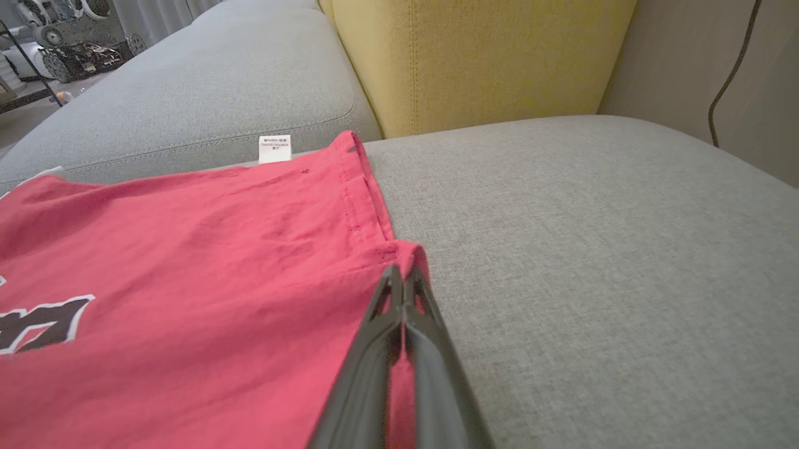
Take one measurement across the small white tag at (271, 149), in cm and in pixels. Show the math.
True size ≈ 2.6 cm
Endpoints: (259, 150), (291, 148)
Size in the image = √((291 - 259)² + (150 - 148)²) = 32 px
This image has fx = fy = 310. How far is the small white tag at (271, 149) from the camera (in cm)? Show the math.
Distance = focal length · true size / size in the image = 310 · 2.6 / 32 = 25.2 cm
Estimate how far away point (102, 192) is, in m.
0.199
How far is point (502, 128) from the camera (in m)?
0.310
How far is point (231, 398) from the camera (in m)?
0.106
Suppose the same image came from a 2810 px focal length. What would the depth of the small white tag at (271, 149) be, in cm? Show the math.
Distance = focal length · true size / size in the image = 2810 · 2.6 / 32 = 228.3 cm
